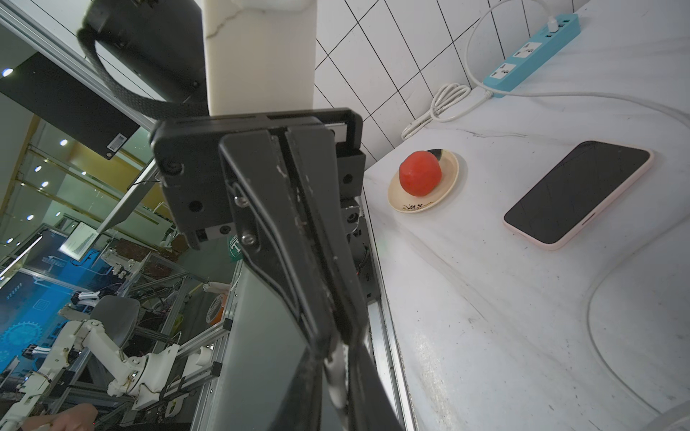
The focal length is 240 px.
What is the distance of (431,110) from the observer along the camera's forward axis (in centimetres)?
60.3

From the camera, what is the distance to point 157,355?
792mm

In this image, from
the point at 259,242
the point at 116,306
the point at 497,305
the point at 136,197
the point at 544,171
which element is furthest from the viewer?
the point at 116,306

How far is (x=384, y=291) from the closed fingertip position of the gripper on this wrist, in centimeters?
35.7

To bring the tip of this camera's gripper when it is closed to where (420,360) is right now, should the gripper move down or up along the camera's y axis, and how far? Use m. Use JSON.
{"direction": "down", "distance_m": 0.136}

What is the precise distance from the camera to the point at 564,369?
242 millimetres

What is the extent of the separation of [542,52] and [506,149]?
0.210 meters

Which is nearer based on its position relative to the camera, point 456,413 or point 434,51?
point 456,413

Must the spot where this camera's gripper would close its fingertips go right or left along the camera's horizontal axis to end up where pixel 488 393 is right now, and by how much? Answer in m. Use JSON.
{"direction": "right", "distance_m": 0.171}

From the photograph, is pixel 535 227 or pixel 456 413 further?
pixel 535 227

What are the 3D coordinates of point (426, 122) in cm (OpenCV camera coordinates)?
(23.3, -22.2, 61.8)

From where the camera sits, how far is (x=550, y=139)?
0.379 metres

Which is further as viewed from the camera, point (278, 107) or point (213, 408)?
point (213, 408)

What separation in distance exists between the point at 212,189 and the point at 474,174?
45.7cm

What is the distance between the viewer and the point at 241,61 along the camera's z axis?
0.321 feet

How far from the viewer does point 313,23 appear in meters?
0.104

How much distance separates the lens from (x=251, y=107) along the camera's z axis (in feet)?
0.361

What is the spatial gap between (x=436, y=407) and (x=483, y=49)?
66.7 cm

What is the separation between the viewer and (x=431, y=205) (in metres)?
0.449

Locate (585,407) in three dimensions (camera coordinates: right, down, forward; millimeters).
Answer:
(229, 164, 221)

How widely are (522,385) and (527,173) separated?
10.86 inches

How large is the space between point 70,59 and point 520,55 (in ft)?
2.992

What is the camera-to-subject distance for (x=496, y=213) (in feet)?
1.221

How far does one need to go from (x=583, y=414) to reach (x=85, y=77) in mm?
925

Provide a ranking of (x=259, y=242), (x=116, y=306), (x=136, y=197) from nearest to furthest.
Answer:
(x=259, y=242), (x=136, y=197), (x=116, y=306)

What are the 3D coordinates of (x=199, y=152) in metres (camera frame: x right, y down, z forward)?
(-0.053, -0.023, 0.093)

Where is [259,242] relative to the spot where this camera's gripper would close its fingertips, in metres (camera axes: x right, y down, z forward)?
(-0.035, -0.039, 0.013)
